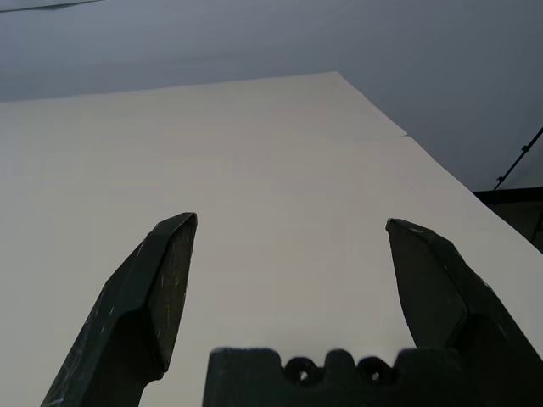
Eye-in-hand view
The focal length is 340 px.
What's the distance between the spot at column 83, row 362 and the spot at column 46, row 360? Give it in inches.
The distance is about 7.1 in.
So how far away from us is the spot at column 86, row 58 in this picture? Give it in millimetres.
Somewhere near 711 mm.
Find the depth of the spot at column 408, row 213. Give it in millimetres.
285 mm or so.
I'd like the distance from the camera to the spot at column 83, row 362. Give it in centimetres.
About 6.1 cm.
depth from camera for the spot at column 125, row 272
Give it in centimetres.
Around 8.1 cm.
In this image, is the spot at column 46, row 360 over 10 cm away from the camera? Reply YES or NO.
YES
